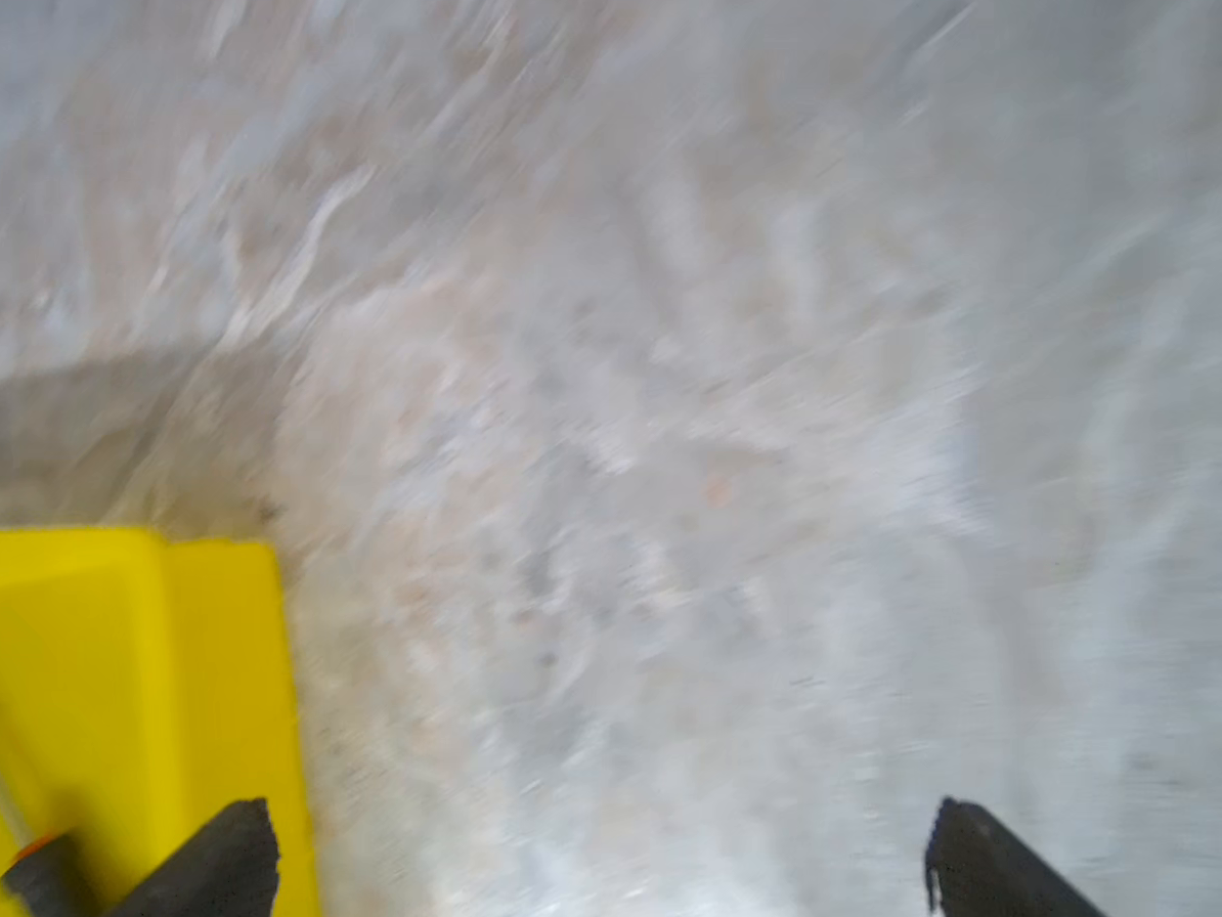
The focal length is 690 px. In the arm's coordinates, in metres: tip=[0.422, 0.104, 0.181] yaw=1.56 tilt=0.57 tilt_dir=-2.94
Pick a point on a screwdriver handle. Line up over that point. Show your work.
Screwdriver handle: pixel (43, 877)
Going straight down, the gripper lands at: (660, 609)
Offset right in the image ≈ -0.234 m
Offset up in the image ≈ -0.095 m
Image right, in the arm's axes = (cos(yaw), sin(yaw)) = (cos(1.56), sin(1.56)) = (0.011, 1.000)
Image up, in the arm's axes = (-sin(yaw), cos(yaw)) = (-1.000, 0.011)
Move = offset right * image right + offset up * image up = -0.234 * (0.011, 1.000) + (-0.095) * (-1.000, 0.011) = (0.092, -0.235) m
Target = tip + move = (0.422, 0.104) + (0.092, -0.235) = (0.514, -0.131) m
Length of the move = sqrt(0.092^2 + (-0.235)^2) = 0.252 m
Lined up before moving (within 0.02 m)? 0.252 >= 0.02, so no
